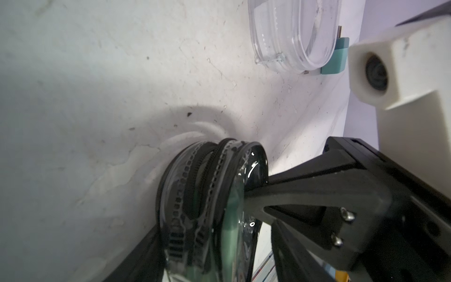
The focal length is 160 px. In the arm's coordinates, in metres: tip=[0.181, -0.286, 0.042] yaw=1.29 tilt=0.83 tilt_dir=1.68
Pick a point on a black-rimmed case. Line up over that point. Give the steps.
Black-rimmed case: pixel (210, 200)
Spot straight below the gripper: (195, 209)
Gap right in the image ≈ -0.015 m, ignoring height (the point only appears right of the landing spot because of the viewpoint)
Gap up in the image ≈ 0.027 m
Image right, in the arm's axes = (cos(yaw), sin(yaw)) = (cos(1.29), sin(1.29)) = (0.277, 0.961)
Image up, in the arm's axes = (-sin(yaw), cos(yaw)) = (-0.961, 0.277)
Move = gap right × image right + gap up × image up = -0.015 × (0.277, 0.961) + 0.027 × (-0.961, 0.277) = (-0.030, -0.007) m
Target = tip + move = (0.181, -0.286) + (-0.030, -0.007) = (0.151, -0.293) m
Distance to move = √((-0.030)² + (-0.007)²) = 0.031 m
Lined up already (within 0.02 m)? 0.031 ≥ 0.02, so no
